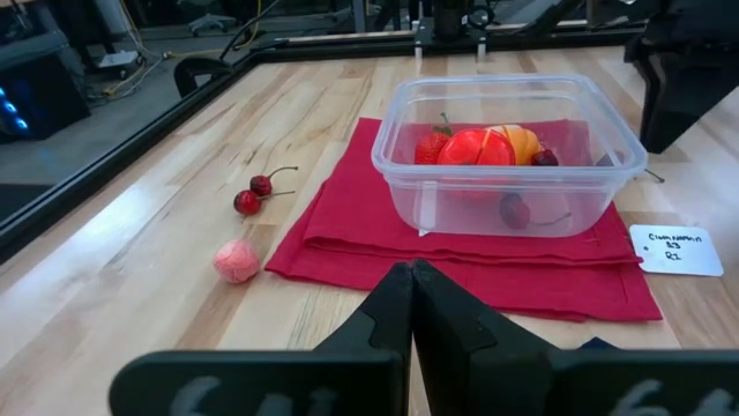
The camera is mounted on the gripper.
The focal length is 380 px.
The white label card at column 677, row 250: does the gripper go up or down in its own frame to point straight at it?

down

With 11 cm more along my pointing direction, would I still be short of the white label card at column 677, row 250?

yes

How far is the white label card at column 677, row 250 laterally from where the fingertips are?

20.1 cm to the right

